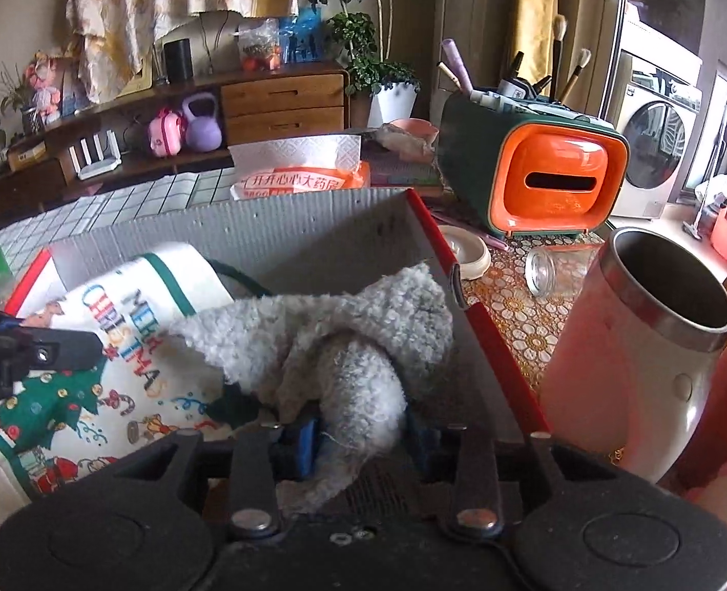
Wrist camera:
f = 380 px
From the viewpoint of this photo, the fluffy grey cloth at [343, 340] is 14 centimeters away.
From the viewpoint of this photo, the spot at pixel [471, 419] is 14 centimeters away.
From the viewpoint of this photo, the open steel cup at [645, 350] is 13 centimeters away.
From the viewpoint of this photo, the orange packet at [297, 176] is 32 centimeters away.
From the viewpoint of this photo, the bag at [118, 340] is 16 centimeters away.
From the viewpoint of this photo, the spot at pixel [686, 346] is 12 centimeters away.
